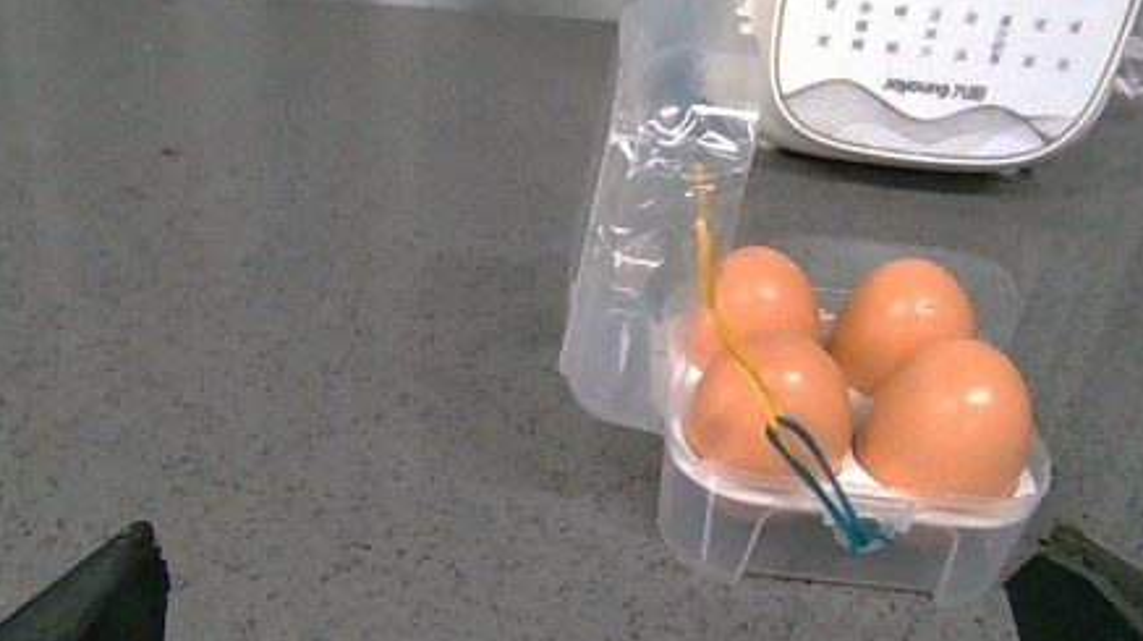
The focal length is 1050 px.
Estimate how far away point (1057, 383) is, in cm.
38.7
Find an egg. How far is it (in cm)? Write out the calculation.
Pixel: (948, 427)
Opposite edges: (867, 418), (1031, 418)
Size in pixels = 1031 − 867 = 164 px
True size ≈ 4.0 cm
Depth = focal length × true size / size in pixels = 1050 × 4.0 / 164 = 25.6 cm
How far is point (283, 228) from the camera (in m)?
0.457
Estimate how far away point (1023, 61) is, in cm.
47.6
